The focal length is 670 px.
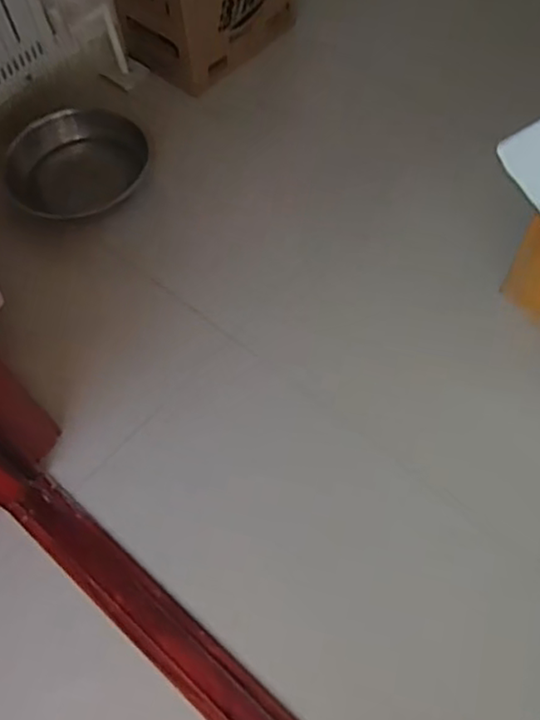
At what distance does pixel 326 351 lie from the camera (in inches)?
57.59

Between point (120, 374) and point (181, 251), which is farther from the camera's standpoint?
point (181, 251)

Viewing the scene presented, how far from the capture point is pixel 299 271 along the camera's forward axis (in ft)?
5.089

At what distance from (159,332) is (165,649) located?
0.653 metres

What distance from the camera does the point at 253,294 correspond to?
152.1 centimetres

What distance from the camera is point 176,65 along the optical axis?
165.6 centimetres

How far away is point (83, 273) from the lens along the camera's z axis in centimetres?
149.3

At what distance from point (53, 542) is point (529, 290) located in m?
1.011

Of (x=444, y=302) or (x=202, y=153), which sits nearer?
(x=444, y=302)

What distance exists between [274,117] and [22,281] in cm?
76.7

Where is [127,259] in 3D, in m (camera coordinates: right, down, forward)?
(-0.326, -0.230, 1.525)

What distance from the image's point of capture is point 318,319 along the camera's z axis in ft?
4.884

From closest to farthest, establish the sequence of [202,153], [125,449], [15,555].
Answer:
[125,449] → [15,555] → [202,153]

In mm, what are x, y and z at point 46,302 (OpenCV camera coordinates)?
(-484, -124, 1439)

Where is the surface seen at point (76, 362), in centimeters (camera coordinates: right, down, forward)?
(-40.3, 0.5, 138.5)

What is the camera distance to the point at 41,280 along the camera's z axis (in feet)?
4.817

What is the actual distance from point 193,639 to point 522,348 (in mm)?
842

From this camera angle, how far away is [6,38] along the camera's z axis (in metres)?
1.434

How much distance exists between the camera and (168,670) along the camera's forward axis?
1069 millimetres

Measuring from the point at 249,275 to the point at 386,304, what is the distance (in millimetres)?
319

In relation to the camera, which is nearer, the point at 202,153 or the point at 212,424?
the point at 212,424

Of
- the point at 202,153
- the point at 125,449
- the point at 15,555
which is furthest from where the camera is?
the point at 202,153

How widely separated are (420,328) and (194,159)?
717mm
